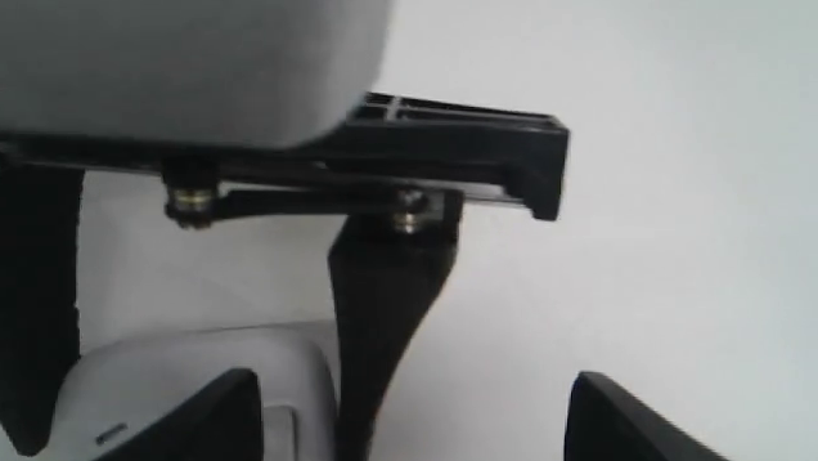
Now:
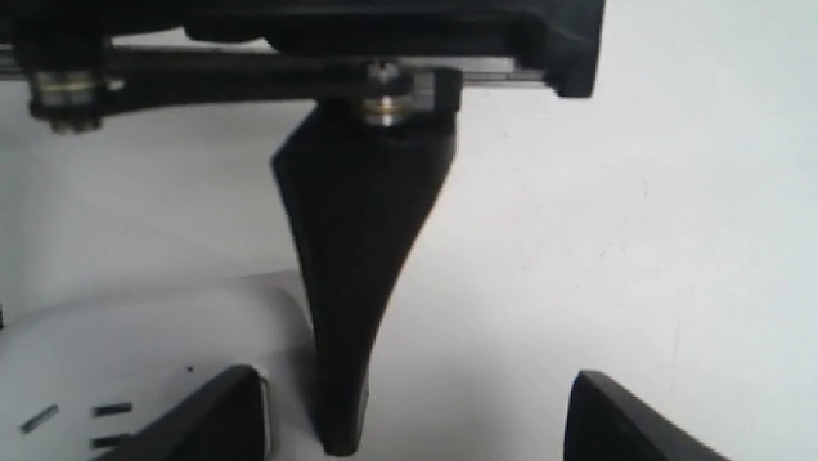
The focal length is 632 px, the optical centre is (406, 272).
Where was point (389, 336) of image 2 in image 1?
[394, 386]
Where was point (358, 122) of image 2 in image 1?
[388, 229]
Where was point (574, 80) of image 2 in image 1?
[544, 207]
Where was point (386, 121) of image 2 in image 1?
[408, 230]
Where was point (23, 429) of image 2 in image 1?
[98, 440]
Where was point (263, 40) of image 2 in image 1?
[324, 168]
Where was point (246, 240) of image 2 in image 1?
[280, 297]
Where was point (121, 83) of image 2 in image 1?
[228, 197]
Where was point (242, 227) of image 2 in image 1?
[278, 286]
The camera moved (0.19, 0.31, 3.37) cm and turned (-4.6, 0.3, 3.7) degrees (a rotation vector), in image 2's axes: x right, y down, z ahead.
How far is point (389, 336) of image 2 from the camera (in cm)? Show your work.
In image 1: (394, 386)
Lens distortion: small
With the camera's turn undone = (394, 386) rotated by (4.6, -0.3, -3.7) degrees = (397, 335)
Parallax in x = 397 - 389 = 8 px, too small to triangulate
Estimated depth ≈ 16.5 cm
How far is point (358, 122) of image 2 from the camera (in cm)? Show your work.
In image 1: (388, 229)
Lens distortion: small
With the camera's turn undone = (388, 229) rotated by (4.6, -0.3, -3.7) degrees = (380, 179)
Parallax in y = 179 - 122 = 57 px
Pixels from centre = 179 - 272 = -93 px
Depth = (focal length × move down - pixels from centre × move ahead) / parallax = (632 × 0.31 - (-93) × 3.37) / 57 = (195.92 - (-313.41)) / 57 = 509.33 / 57 = 8.9 cm
